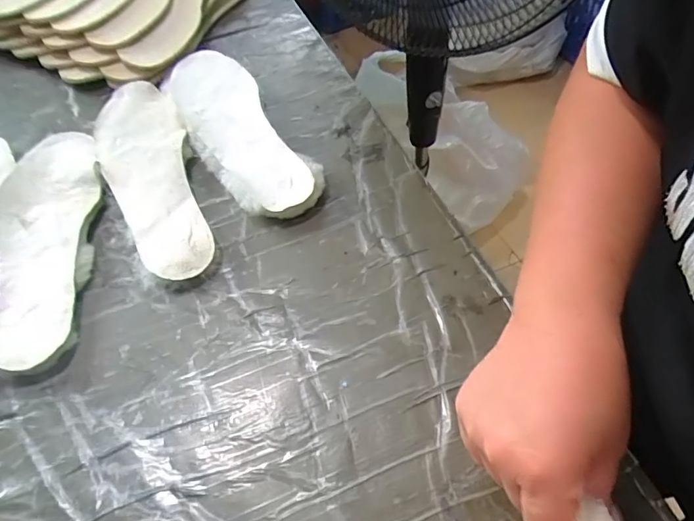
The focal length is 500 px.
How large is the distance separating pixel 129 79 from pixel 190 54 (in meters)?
0.077

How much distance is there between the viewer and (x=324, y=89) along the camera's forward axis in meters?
0.593

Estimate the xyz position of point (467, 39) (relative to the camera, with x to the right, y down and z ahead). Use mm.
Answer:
(158, -290, 655)

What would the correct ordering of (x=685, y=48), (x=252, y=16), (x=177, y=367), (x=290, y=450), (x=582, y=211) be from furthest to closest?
(x=252, y=16) → (x=177, y=367) → (x=290, y=450) → (x=582, y=211) → (x=685, y=48)

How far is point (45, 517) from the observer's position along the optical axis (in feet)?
1.136

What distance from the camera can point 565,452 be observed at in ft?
0.751

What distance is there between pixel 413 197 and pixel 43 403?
1.198 ft

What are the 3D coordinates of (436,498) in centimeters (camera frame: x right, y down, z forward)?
(6.2, 16.4, 34.5)

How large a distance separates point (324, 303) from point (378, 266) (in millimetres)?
61

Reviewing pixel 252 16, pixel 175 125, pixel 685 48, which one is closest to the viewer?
pixel 685 48

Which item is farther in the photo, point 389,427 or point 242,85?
point 242,85

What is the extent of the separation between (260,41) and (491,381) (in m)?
0.551

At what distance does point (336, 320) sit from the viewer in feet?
1.390

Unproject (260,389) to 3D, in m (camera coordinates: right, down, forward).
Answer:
(-0.069, 0.102, 0.396)

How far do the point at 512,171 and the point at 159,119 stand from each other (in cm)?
111.4

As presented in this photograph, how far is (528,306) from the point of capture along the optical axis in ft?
0.885

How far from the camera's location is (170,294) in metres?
0.441

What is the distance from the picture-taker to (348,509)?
344 mm

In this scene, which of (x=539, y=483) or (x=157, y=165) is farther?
(x=157, y=165)

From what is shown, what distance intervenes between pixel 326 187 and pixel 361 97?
0.487 ft

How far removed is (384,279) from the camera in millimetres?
442

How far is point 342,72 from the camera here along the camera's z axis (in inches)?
23.83

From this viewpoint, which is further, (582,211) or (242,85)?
(242,85)
